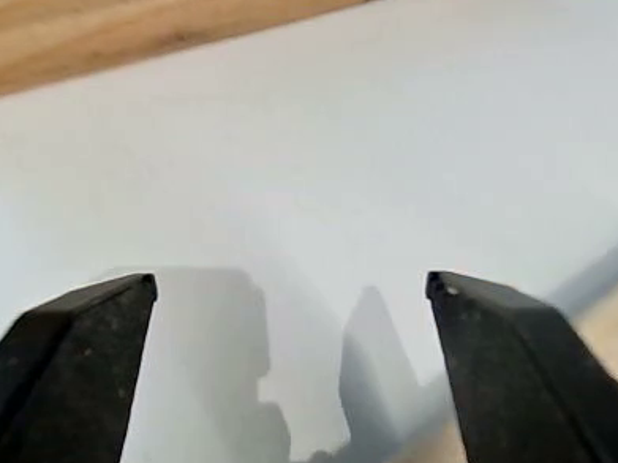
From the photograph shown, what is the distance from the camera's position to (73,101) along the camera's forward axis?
154mm

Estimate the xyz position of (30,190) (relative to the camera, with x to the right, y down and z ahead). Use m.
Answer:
(-0.078, -0.011, 0.137)

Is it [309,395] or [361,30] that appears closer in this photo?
[309,395]

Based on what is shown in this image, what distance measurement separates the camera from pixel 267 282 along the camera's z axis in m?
0.128

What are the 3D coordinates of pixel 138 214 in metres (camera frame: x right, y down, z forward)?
(-0.048, -0.005, 0.136)

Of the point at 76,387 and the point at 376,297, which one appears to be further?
the point at 376,297

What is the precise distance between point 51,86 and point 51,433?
12.9 centimetres

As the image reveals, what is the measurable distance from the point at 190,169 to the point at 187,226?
0.019 meters

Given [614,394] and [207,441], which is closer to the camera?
[614,394]

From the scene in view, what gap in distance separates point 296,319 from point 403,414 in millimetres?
35

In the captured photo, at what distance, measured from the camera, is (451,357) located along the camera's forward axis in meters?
0.092

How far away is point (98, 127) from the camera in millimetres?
149

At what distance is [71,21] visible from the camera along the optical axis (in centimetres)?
15.0

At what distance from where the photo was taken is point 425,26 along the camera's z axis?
18.2 cm

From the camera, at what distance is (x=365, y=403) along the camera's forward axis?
0.367 feet

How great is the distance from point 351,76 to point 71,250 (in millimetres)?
104

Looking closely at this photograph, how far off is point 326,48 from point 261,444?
5.21 inches

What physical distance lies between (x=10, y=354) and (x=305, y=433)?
66mm

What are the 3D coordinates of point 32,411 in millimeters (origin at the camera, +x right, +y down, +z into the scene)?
(-35, 23, 59)

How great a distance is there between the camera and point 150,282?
0.330 feet

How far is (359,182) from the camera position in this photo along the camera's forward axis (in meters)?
0.146

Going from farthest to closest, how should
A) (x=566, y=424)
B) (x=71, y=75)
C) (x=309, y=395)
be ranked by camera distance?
(x=71, y=75)
(x=309, y=395)
(x=566, y=424)

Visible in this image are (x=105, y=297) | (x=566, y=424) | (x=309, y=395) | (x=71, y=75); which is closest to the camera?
(x=566, y=424)
